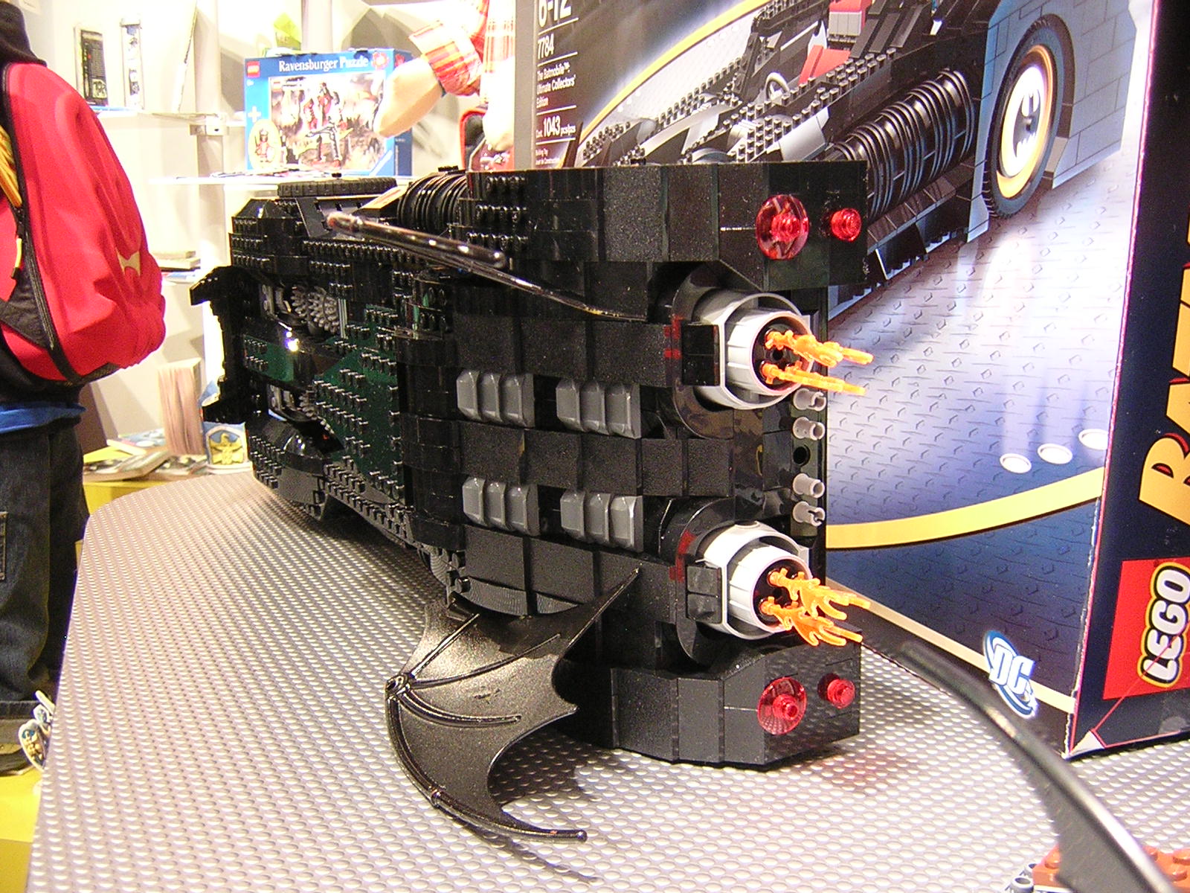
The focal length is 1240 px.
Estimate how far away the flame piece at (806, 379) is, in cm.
30.2
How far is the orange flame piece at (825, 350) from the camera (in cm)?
30.0
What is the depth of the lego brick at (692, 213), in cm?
31.6
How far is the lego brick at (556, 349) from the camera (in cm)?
34.5
